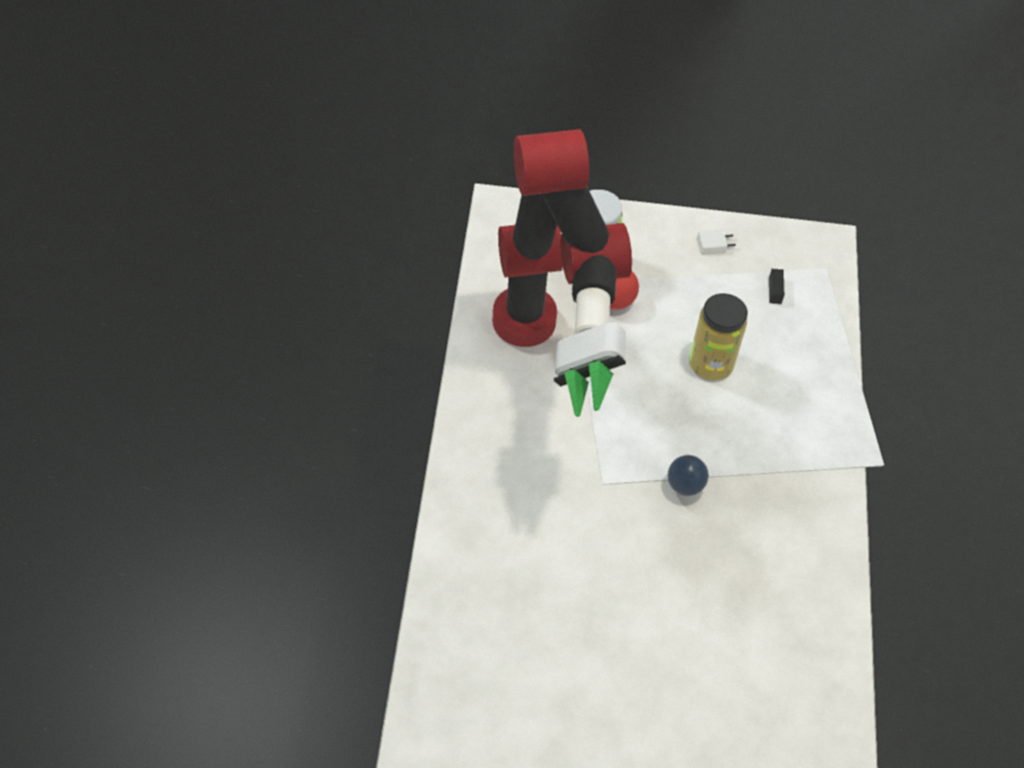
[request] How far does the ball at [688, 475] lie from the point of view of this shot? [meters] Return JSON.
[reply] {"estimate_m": 1.91}
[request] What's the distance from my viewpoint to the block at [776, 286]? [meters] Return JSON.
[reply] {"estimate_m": 2.14}
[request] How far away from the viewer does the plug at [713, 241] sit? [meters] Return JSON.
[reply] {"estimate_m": 2.19}
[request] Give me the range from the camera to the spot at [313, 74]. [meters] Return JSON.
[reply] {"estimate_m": 3.31}
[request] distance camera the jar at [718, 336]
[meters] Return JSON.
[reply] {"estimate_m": 1.97}
